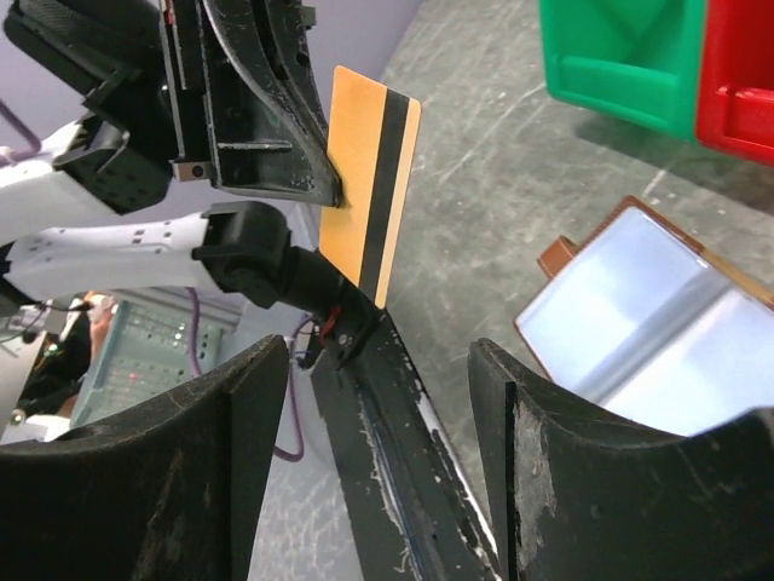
| the tan credit card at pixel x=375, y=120 left/right from fingers | 0.5 cm to the left |
